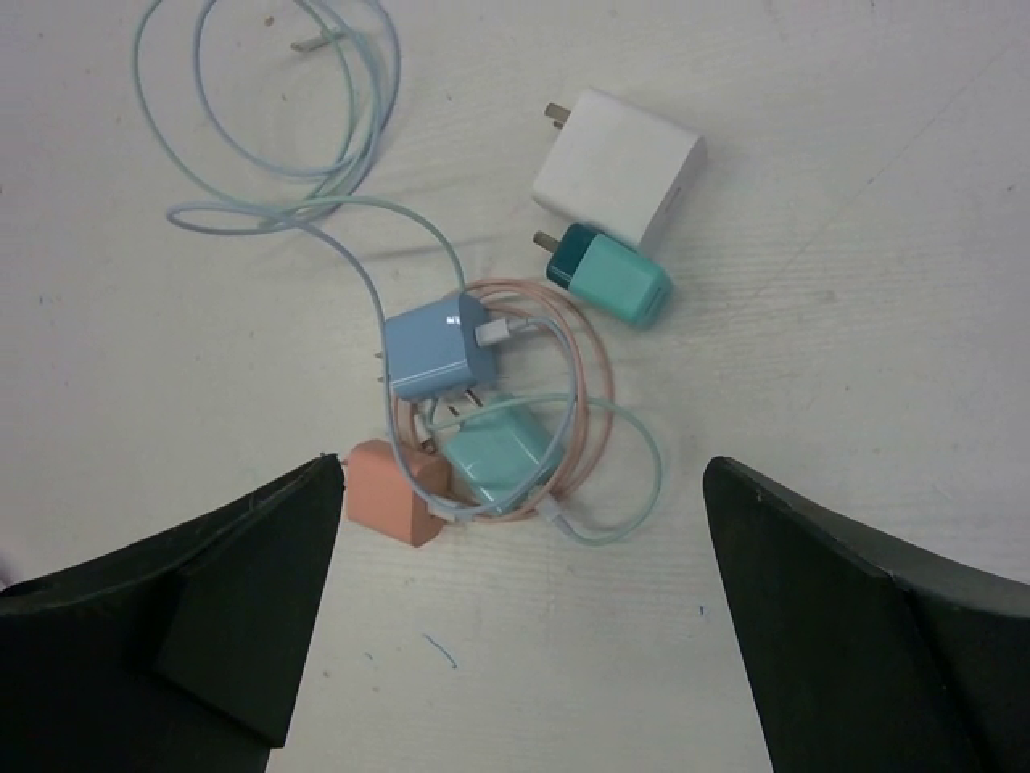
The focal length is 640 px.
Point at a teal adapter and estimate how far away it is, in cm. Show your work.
Location: (602, 272)
Edge pixels: (584, 298), (614, 241)
Apparent size = √((614 - 584)² + (298 - 241)²) = 64 px
Physical size ≈ 2.5 cm
Depth = focal length · physical size / apparent size = 640 · 2.5 / 64 = 25.0 cm
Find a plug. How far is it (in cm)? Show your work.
Location: (620, 165)
Edge pixels: (556, 142), (679, 198)
Apparent size = √((679 - 556)² + (198 - 142)²) = 135 px
Physical size ≈ 5.7 cm
Depth = focal length · physical size / apparent size = 640 · 5.7 / 135 = 27.0 cm
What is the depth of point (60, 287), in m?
0.422
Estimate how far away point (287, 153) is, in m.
0.357
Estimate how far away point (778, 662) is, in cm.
10.6
